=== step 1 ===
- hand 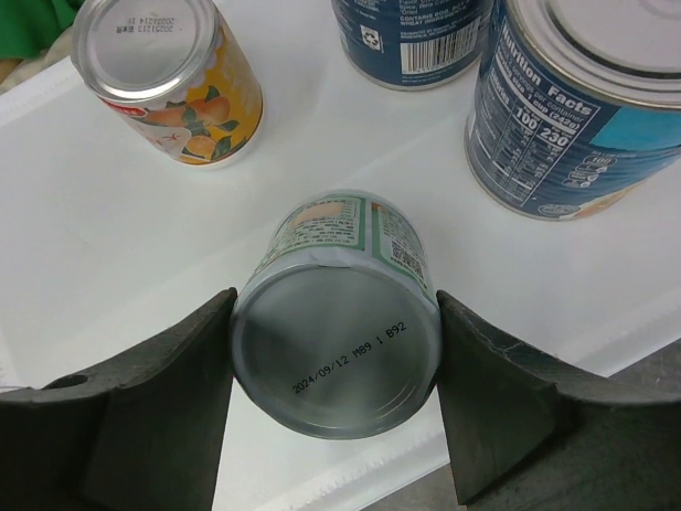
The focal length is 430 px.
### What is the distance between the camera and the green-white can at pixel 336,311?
approx. 4.7 inches

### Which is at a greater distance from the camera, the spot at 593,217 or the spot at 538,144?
the spot at 593,217

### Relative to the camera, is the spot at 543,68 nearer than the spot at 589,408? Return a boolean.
false

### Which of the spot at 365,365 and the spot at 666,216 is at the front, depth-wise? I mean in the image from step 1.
the spot at 365,365

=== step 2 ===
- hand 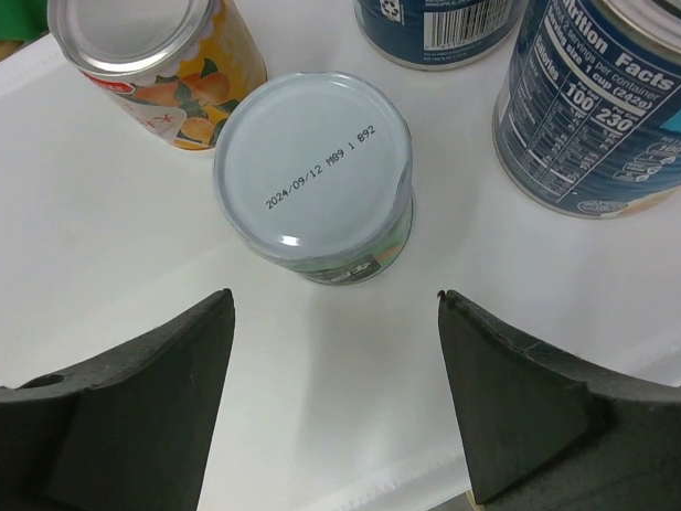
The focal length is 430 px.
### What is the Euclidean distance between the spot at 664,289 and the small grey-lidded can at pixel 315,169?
approx. 5.9 inches

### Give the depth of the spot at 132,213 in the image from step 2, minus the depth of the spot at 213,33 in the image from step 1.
1.7 inches

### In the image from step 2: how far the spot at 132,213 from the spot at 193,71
approx. 3.6 inches

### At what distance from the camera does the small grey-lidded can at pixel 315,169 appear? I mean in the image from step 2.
approx. 5.3 inches

